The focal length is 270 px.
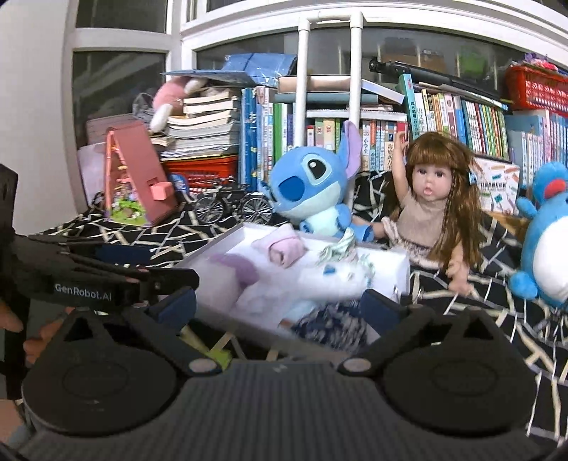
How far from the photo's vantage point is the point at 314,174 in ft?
1.369

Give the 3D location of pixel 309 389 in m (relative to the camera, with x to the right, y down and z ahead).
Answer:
(0.007, 0.037, 0.052)

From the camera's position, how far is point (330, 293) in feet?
0.917

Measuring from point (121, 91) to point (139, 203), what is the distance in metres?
0.421

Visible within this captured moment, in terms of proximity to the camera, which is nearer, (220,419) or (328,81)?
(220,419)

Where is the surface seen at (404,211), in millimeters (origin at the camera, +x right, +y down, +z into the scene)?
(208, -26, 411)

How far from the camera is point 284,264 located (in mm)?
402

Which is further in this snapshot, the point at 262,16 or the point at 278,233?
the point at 262,16

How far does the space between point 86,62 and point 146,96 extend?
0.250m

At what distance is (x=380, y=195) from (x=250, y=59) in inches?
22.26

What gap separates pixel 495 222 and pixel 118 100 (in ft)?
3.358

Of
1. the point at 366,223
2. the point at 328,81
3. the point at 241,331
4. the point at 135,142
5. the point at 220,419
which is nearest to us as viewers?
the point at 220,419

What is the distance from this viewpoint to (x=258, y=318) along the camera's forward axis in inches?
11.54

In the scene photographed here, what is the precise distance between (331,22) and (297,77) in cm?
28.5

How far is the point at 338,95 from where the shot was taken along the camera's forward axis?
472 millimetres

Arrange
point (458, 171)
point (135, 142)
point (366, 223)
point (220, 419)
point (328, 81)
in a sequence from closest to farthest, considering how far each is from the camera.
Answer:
point (220, 419) < point (458, 171) < point (366, 223) < point (328, 81) < point (135, 142)

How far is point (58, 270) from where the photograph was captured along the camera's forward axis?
0.367ft

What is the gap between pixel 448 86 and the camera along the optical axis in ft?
1.287

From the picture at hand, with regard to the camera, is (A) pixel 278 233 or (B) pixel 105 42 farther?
(B) pixel 105 42

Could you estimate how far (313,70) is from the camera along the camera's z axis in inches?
27.02

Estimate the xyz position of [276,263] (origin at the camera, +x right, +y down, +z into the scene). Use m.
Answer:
(-0.006, 0.055, 0.407)

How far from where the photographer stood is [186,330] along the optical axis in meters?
0.285

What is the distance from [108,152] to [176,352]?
0.630m
